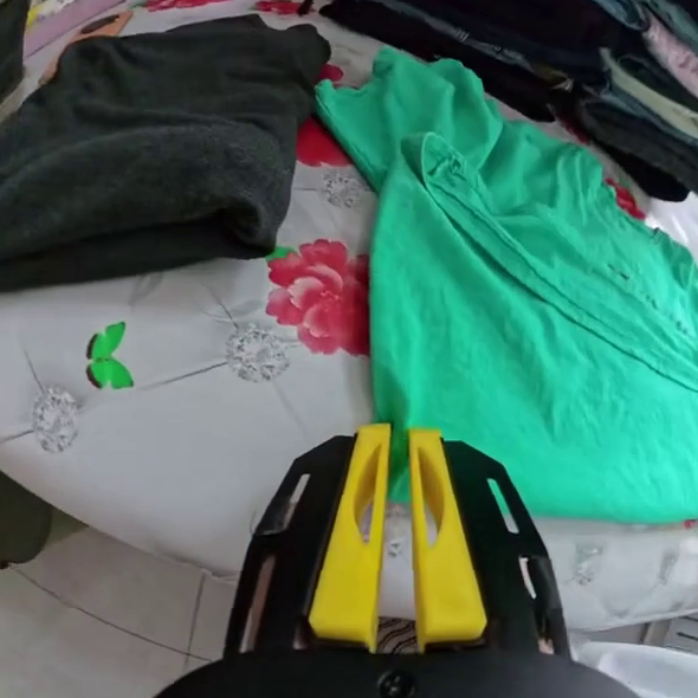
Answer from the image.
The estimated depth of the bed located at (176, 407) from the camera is 179mm.
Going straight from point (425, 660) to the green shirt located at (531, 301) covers 291mm.
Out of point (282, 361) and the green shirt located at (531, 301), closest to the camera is point (282, 361).
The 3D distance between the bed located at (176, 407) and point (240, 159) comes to 141mm.
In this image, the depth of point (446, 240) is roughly 255mm.
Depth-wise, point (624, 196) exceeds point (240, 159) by 290mm.
